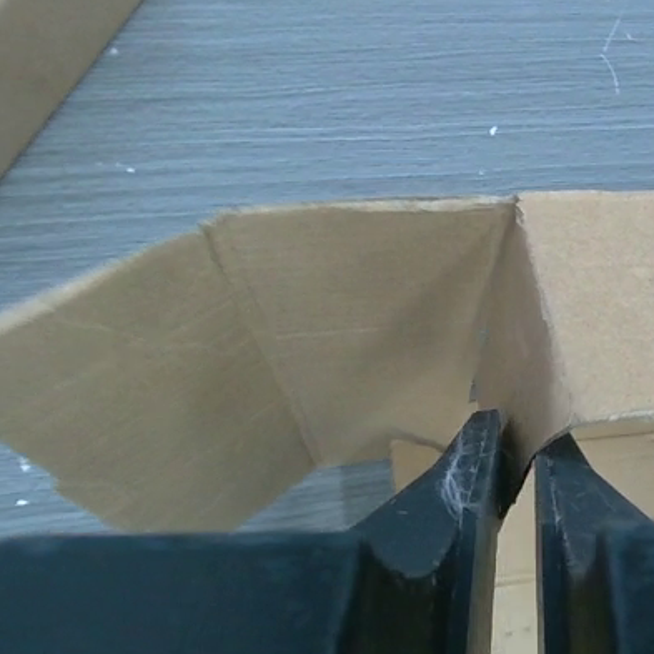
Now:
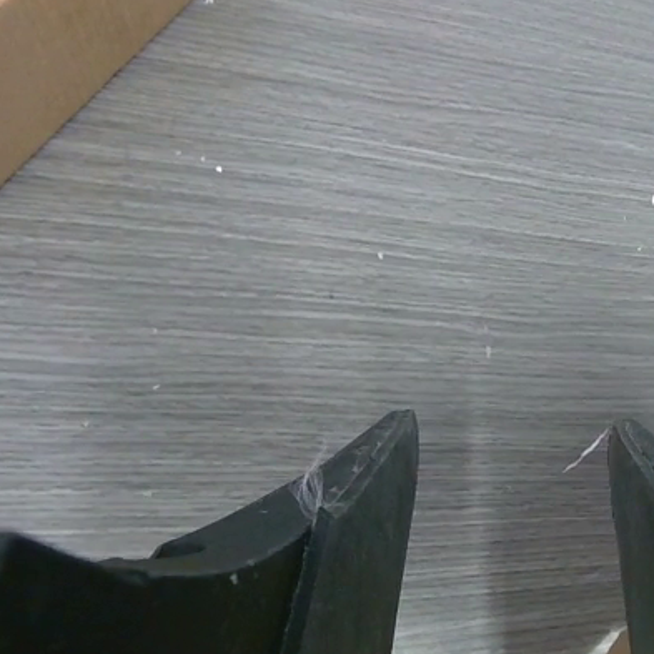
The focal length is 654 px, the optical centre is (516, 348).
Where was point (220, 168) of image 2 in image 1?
[131, 169]
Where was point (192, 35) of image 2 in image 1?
[103, 79]
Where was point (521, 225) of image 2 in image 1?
[374, 171]
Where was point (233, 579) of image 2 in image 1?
on the gripper
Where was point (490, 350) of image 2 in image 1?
hidden
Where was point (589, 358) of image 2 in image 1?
hidden
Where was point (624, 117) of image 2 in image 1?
[461, 71]
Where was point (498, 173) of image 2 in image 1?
[351, 135]
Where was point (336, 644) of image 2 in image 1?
on the gripper
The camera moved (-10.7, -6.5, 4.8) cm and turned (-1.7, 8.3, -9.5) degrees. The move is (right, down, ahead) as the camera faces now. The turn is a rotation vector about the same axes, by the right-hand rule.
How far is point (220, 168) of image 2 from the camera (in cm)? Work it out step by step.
Match in image 1: (131, 169)
Lens distortion: small
Corrected for the turn = (131, 169) rotated by (1.7, -8.3, 9.5) degrees = (28, 52)
Parallax in x = 28 - 220 = -192 px
Pixels from centre = 28 - 516 = -488 px
Depth = (focal length * move right - pixels from centre * move ahead) / parallax = (654 * (-10.7) - (-488) * 4.8) / (-192) = (-6997.8 - (-2342.4)) / (-192) = -4655.4 / (-192) = 24.2 cm
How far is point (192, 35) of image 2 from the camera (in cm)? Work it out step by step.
Match in image 1: (103, 79)
Lens distortion: too large to triangulate
Estimated depth: about 24.6 cm
